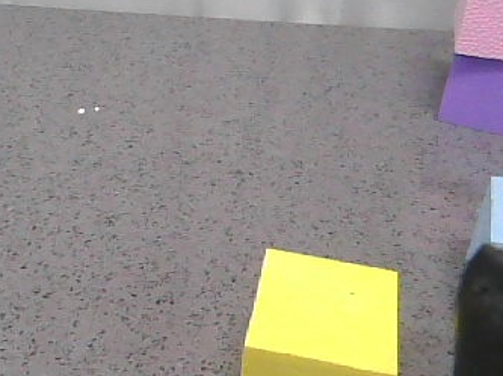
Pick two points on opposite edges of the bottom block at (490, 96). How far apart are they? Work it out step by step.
Physical span ≈ 5.4 cm
Opposite edges: (482, 130), (499, 61)
Apparent span = √((499 − 482)² + (130 − 61)²) = 71 px
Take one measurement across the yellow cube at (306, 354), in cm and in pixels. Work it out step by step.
Physical span ≈ 5.9 cm
Opposite edges: (245, 342), (397, 372)
Apparent span = √((397 − 245)² + (372 − 342)²) = 155 px
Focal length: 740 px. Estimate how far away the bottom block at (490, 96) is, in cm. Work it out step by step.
Depth = focal length × physical span / apparent span = 740 × 5.4 / 71 = 56.3 cm
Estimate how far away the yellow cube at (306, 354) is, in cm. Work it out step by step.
Depth = focal length × physical span / apparent span = 740 × 5.9 / 155 = 28.2 cm
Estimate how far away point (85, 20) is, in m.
0.68
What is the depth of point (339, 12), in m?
0.69
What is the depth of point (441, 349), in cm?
37.5
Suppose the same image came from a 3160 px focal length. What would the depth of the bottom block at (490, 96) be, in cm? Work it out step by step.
Depth = focal length × physical span / apparent span = 3160 × 5.4 / 71 = 240.3 cm
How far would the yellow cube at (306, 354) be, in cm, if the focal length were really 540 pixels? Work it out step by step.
Depth = focal length × physical span / apparent span = 540 × 5.9 / 155 = 20.6 cm
